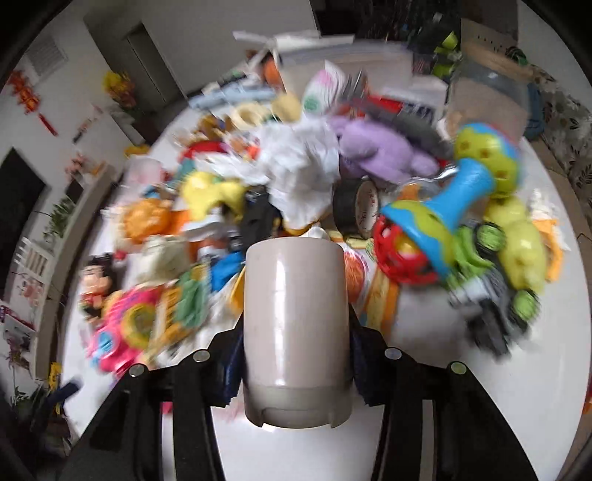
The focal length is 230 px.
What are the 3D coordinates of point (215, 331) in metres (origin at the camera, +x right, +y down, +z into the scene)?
(-0.058, 0.053, 0.147)

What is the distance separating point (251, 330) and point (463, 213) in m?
0.150

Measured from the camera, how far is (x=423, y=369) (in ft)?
0.231

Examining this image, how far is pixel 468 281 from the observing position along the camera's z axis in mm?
128

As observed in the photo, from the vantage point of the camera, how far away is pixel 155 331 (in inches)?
6.11

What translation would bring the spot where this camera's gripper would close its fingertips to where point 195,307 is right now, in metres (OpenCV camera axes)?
(-0.076, 0.001, 0.023)

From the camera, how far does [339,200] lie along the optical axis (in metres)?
0.164

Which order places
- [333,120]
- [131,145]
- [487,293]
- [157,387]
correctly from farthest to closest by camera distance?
[131,145] → [333,120] → [487,293] → [157,387]

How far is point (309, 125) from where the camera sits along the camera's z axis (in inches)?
7.27

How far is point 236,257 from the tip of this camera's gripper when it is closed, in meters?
0.080

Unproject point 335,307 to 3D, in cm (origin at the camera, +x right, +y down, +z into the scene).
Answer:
(1.4, 2.0, 8.7)

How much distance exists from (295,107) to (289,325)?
24.0cm

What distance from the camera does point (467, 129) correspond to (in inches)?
4.38

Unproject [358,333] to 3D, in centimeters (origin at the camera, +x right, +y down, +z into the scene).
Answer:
(2.6, 3.3, 9.1)

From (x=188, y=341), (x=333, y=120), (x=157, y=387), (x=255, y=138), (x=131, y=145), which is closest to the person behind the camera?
(x=157, y=387)

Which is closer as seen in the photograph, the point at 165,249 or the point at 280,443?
the point at 280,443

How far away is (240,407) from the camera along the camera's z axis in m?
0.151

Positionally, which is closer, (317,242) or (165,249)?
(317,242)

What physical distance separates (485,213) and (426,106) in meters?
0.109

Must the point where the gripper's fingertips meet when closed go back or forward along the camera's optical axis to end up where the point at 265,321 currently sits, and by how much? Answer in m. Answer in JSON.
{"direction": "back", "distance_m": 0.045}

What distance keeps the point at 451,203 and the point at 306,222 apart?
105 mm

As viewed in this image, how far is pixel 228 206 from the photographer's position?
0.197 meters

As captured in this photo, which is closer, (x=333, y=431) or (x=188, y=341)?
(x=333, y=431)

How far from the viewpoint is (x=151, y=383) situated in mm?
62

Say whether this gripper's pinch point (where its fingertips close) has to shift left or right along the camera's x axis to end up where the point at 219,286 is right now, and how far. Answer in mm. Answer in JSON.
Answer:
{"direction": "left", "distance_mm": 62}

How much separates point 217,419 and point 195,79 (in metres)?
4.211

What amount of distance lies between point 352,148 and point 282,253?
0.116 metres
